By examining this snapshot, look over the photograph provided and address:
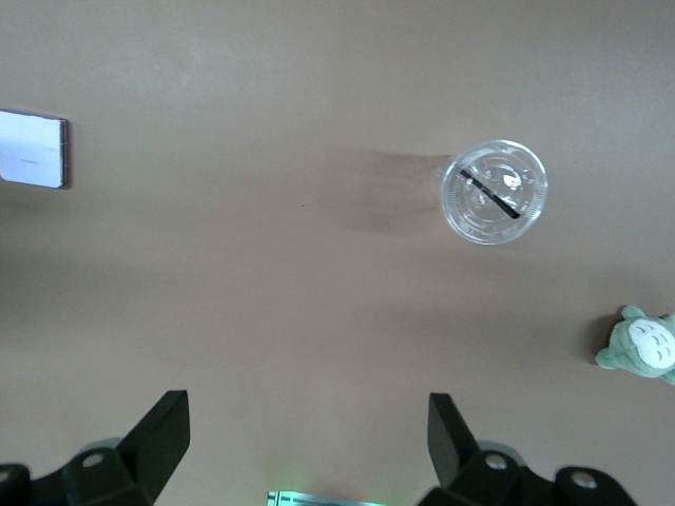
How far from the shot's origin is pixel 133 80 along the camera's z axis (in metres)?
0.493

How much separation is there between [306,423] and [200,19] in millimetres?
564

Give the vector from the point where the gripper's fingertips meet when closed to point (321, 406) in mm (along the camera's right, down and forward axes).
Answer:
(-18, 169, 449)

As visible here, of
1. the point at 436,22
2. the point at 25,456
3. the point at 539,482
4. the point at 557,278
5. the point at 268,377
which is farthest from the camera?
the point at 25,456

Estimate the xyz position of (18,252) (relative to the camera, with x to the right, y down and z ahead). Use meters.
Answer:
(-0.442, -0.003, 0.555)

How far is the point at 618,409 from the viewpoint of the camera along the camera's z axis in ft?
1.978

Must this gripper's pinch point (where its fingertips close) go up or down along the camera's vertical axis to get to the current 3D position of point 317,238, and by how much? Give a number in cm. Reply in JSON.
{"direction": "up", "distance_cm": 8.1}

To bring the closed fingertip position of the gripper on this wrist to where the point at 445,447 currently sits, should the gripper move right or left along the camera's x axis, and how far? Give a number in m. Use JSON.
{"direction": "right", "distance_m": 0.043}

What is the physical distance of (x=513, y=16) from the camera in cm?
46.6

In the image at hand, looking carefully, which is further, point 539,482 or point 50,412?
point 50,412

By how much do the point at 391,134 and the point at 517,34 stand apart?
0.182 meters

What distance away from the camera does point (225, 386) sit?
0.606 m

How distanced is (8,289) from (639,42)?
2.865 ft

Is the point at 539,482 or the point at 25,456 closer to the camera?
the point at 539,482

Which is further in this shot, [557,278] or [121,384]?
[121,384]

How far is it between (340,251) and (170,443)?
0.421m

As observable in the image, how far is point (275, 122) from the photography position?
50.3 cm

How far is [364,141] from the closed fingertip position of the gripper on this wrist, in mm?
399

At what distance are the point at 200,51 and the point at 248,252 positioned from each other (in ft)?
0.828

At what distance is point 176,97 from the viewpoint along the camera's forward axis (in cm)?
49.7

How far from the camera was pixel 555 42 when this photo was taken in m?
0.473

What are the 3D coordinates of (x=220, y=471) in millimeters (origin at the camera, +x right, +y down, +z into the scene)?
(-191, 349, 650)

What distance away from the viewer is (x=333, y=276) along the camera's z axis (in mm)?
556

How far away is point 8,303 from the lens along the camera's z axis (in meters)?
0.576

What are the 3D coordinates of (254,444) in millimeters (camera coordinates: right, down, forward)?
(-133, 296, 634)

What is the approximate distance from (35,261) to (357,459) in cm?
55.1

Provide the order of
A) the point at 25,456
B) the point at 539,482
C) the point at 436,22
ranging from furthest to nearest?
1. the point at 25,456
2. the point at 436,22
3. the point at 539,482
